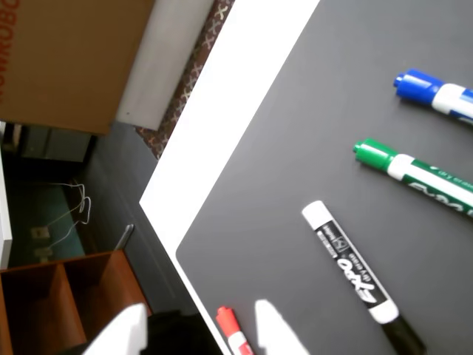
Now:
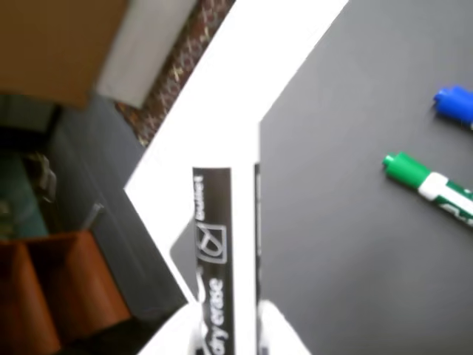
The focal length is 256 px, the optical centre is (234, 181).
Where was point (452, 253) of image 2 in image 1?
[429, 233]
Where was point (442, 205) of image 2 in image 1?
[411, 184]
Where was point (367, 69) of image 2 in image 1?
[337, 66]
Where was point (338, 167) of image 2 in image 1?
[318, 160]
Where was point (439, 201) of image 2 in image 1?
[407, 180]
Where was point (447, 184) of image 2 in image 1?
[413, 163]
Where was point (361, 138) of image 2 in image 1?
[335, 130]
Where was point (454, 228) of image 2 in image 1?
[428, 207]
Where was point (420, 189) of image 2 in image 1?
[388, 171]
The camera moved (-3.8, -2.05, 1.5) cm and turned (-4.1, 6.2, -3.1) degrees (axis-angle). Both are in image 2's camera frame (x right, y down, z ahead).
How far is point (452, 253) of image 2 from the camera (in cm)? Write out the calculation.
Same point in image 1: (429, 233)
Lens distortion: small
Corrected for the turn = (429, 233) rotated by (4.1, -6.2, 3.1) degrees = (384, 220)
Parallax in x = 384 - 452 = -68 px
Pixels from centre = 384 - 234 = 150 px
Depth = (focal length · move right - pixels from centre · move ahead) / parallax = (256 · (-3.8) - 150 · 1.5) / (-68) = (-972.8 - 225) / (-68) = -1197.8 / (-68) = 17.6 cm
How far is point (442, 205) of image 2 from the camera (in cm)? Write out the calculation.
Same point in image 1: (411, 184)
Lens distortion: small
Corrected for the turn = (411, 184) rotated by (4.1, -6.2, 3.1) degrees = (373, 174)
Parallax in x = 373 - 442 = -69 px
Pixels from centre = 373 - 234 = 139 px
Depth = (focal length · move right - pixels from centre · move ahead) / parallax = (256 · (-3.8) - 139 · 1.5) / (-69) = (-972.8 - 208.5) / (-69) = -1181.3 / (-69) = 17.1 cm
